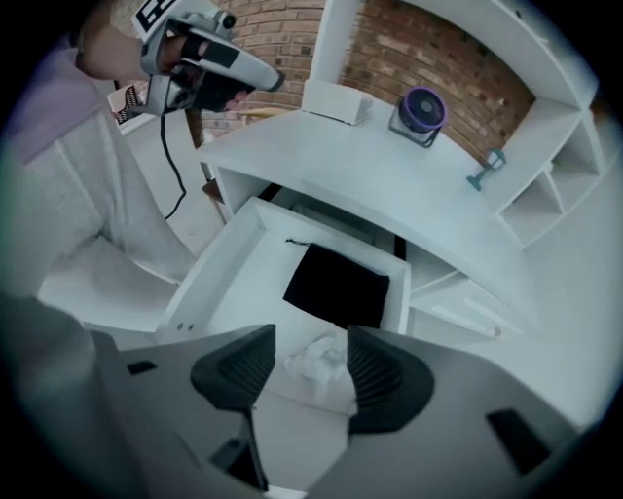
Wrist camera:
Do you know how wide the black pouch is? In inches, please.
4.7 inches.
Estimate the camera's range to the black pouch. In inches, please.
10.5 inches.
